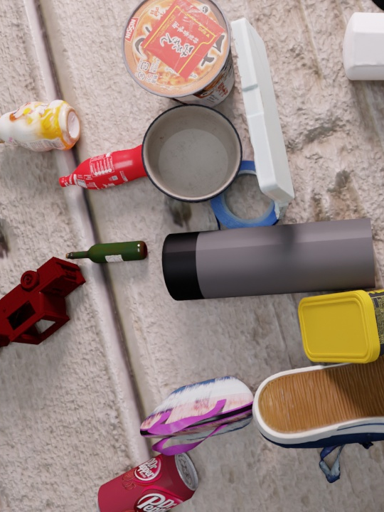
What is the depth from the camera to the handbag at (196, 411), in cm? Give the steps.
Edges: (142, 435), (250, 389)
Real size parallel to the image plane ≈ 13.1 cm
Size in the image = √((250 - 142)² + (435 - 389)²) = 117 px
Focal length ≈ 650 px
Distance from the camera = focal length · real size / size in the image = 650 · 13.1 / 117 = 72.8 cm
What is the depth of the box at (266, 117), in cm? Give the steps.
Edges: (244, 18), (281, 215)
Real size parallel to the image plane ≈ 22.6 cm
Size in the image = √((281 - 244)² + (215 - 18)²) = 200 px
Distance from the camera = focal length · real size / size in the image = 650 · 22.6 / 200 = 73.5 cm
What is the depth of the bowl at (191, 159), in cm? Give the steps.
Edges: (141, 152), (242, 152)
Real size parallel to the image plane ≈ 12.0 cm
Size in the image = 242 - 141 = 101 px
Distance from the camera = focal length · real size / size in the image = 650 · 12.0 / 101 = 77.2 cm
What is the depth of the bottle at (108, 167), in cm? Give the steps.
Edges: (58, 183), (142, 161)
Real size parallel to the image plane ≈ 10.9 cm
Size in the image = √((142 - 58)² + (183 - 161)²) = 87 px
Distance from the camera = focal length · real size / size in the image = 650 · 10.9 / 87 = 81.4 cm
